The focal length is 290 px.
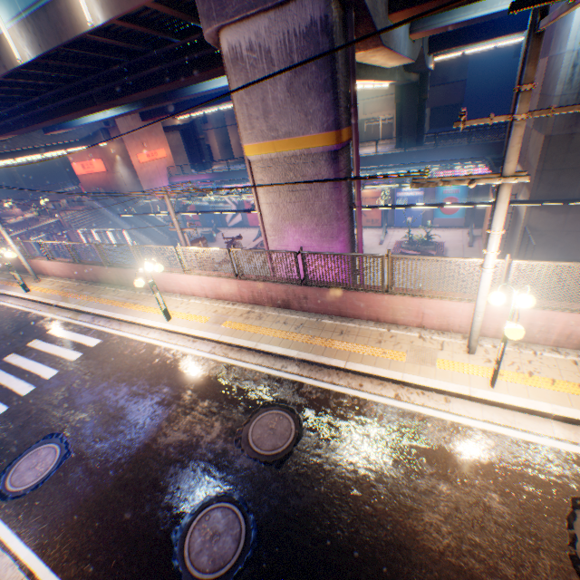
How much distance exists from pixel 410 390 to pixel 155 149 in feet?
138

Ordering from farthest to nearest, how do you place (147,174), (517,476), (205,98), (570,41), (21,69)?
(147,174), (205,98), (21,69), (570,41), (517,476)

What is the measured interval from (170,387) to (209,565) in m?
4.36

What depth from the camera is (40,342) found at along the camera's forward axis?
11305 millimetres

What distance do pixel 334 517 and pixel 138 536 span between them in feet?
11.5

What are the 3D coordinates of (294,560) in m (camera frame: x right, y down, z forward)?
(0.08, 4.23, 4.53)

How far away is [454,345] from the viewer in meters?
7.43

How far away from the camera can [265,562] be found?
4.57 meters

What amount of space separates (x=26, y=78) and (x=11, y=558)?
65.4 feet

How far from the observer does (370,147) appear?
42375mm

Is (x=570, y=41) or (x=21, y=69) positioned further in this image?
(x=21, y=69)

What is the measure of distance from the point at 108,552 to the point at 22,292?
16.0 m

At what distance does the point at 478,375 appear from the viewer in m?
6.56

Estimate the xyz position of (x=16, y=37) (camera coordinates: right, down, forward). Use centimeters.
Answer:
(-1103, -1019, 1171)

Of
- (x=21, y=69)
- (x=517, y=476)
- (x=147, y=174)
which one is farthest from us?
(x=147, y=174)

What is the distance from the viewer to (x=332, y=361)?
7668 mm

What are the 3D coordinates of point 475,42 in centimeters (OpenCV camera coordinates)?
(1288, -1723, 2016)

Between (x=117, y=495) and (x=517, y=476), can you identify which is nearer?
(x=517, y=476)

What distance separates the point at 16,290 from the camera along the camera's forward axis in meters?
15.9

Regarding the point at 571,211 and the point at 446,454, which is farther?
the point at 571,211

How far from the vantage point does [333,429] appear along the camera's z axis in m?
6.27

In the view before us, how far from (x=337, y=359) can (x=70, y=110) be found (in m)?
21.2

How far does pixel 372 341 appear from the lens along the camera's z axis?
8.05 meters
